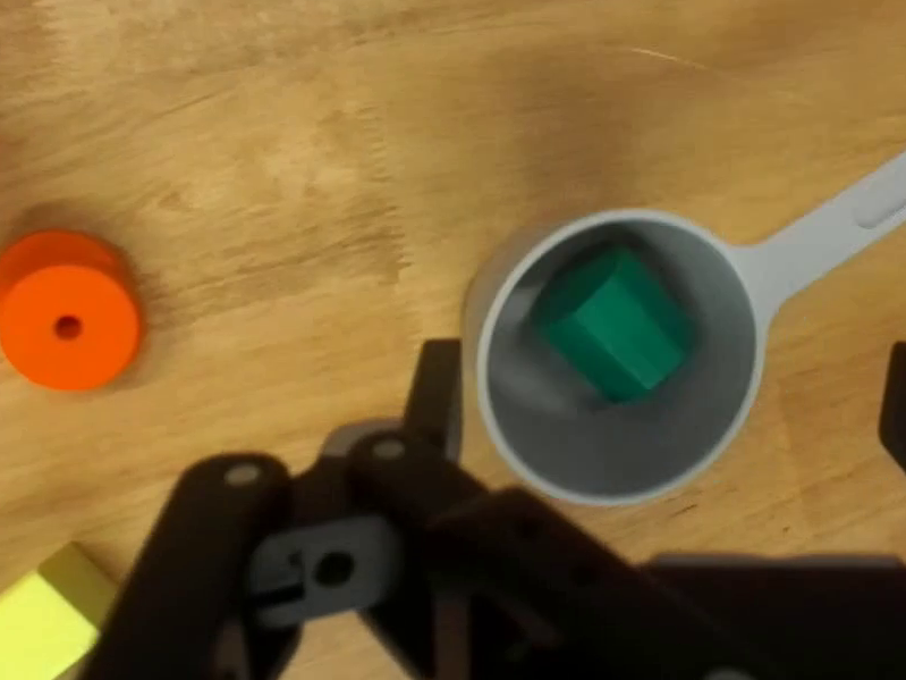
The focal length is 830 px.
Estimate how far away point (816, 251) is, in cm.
30.9
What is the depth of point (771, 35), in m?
0.304
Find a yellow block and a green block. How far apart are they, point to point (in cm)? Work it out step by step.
Yellow block: pixel (22, 641), depth ~ 22.6 cm
Green block: pixel (611, 320), depth ~ 24.3 cm
Offset across the image ~ 18.4 cm
Depth offset = 24.3 - 22.6 = 1.7 cm
Straight-line distance = sqrt(offset across the image**2 + depth offset**2) = sqrt(18.4**2 + 1.7**2) = 18.5 cm
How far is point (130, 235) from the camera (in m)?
0.249
